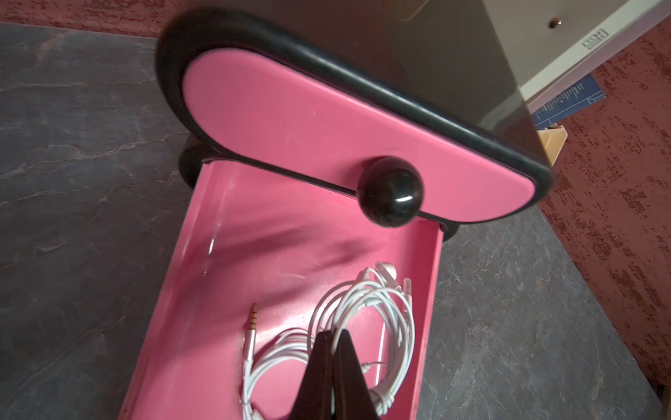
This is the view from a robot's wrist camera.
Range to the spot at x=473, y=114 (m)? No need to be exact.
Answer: 0.10 meters
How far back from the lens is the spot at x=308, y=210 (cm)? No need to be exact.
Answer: 18 centimeters
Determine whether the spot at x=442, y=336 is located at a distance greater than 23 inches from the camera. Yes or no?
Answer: no
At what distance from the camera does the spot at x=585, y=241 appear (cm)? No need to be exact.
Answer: 49 centimeters
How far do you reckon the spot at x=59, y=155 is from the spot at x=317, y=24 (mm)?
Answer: 243 millimeters
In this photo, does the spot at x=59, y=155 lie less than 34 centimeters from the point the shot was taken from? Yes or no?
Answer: yes
